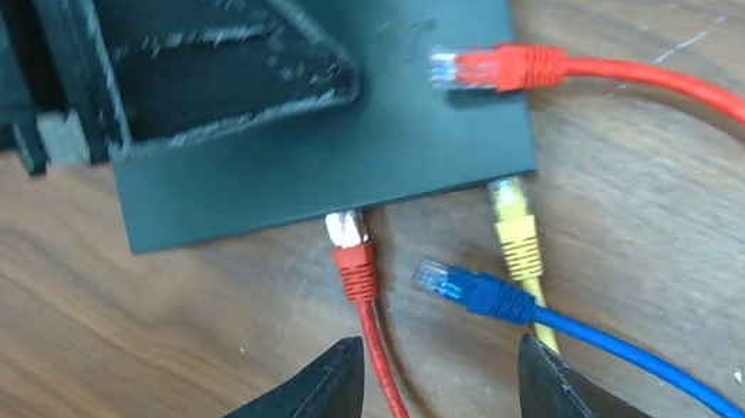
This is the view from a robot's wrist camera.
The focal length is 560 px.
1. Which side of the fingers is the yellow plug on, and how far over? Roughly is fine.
right 3 centimeters
